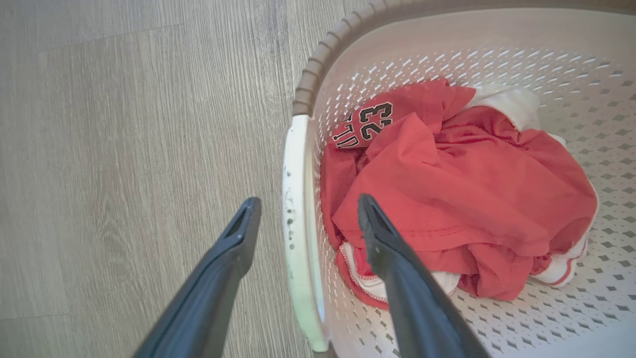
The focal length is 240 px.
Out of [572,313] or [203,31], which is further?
[203,31]

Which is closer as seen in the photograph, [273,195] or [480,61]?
[480,61]

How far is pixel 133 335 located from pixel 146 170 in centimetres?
18.9

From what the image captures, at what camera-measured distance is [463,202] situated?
0.180 meters

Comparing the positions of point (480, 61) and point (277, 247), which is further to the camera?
point (277, 247)

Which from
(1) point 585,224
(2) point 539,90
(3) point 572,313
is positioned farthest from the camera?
(2) point 539,90

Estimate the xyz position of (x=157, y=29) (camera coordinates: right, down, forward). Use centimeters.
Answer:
(-18.8, -16.8, 28.1)

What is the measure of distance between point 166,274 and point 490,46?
0.370m

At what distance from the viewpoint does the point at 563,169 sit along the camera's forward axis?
0.214 meters

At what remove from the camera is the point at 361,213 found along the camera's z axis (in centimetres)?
10.1

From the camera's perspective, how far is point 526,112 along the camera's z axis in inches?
8.68

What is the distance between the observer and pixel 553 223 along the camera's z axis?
0.665 feet

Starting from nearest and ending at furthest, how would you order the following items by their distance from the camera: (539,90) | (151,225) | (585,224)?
(585,224) → (539,90) → (151,225)

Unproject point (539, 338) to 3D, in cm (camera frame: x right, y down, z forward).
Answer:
(16.2, 12.2, 16.4)

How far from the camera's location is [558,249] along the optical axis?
0.691 ft

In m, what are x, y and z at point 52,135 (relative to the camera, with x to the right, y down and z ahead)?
(-0.308, -0.041, 0.270)

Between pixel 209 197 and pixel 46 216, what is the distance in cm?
19.5

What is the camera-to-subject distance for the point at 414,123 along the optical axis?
0.180m

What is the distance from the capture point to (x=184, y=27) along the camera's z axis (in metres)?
0.283

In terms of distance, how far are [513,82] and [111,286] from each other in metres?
0.470

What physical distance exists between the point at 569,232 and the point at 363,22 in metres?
0.255

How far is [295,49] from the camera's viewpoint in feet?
0.934

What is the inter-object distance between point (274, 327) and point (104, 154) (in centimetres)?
27.5
